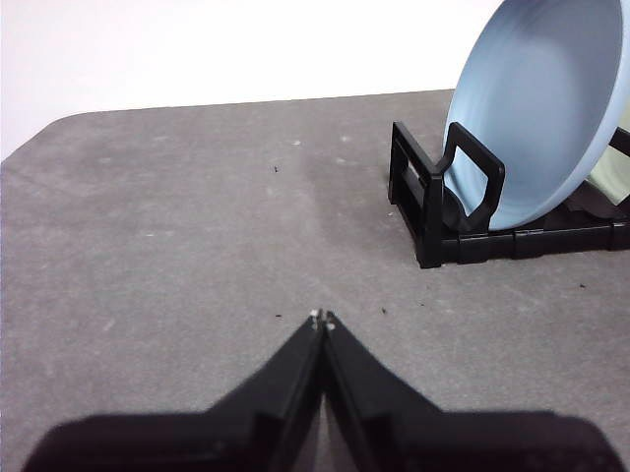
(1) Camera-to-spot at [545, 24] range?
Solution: I'd say 353 millimeters.
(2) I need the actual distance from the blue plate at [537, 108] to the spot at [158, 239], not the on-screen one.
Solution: That's roughly 333 millimeters.
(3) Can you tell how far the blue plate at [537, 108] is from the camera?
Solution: The blue plate at [537, 108] sits about 352 millimeters away.
